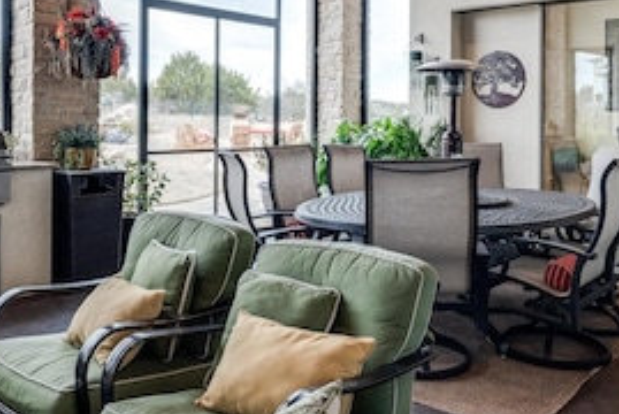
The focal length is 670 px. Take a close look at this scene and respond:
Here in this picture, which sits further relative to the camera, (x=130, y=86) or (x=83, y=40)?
(x=130, y=86)

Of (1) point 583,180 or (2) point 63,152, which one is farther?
(1) point 583,180

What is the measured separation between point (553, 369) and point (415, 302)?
6.25 ft

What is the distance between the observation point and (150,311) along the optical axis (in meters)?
2.29

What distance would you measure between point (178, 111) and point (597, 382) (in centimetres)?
428

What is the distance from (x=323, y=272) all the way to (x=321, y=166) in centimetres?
492

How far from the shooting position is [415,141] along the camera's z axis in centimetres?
668

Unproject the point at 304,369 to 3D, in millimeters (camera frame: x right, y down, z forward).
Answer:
(-13, 414, 1838)

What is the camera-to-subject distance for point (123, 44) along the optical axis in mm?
4995

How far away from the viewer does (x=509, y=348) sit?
3785 mm

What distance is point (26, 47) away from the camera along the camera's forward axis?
4872 mm

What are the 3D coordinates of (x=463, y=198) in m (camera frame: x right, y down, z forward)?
(0.74, -0.05, 3.26)

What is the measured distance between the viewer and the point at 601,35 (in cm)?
612

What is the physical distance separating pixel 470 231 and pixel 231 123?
398 cm

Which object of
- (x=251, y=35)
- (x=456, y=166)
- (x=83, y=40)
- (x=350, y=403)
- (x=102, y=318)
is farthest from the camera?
(x=251, y=35)

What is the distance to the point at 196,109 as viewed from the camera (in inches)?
254

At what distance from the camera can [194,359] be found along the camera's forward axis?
7.89 feet

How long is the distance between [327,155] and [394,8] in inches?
114

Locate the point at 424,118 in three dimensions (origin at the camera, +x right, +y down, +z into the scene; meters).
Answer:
(1.25, -0.99, 7.27)

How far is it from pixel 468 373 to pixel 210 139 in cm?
388

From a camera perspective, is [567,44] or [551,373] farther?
[567,44]

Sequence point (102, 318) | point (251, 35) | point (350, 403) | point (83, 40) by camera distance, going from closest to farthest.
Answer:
point (350, 403) → point (102, 318) → point (83, 40) → point (251, 35)

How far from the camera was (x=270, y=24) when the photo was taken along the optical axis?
7.16m
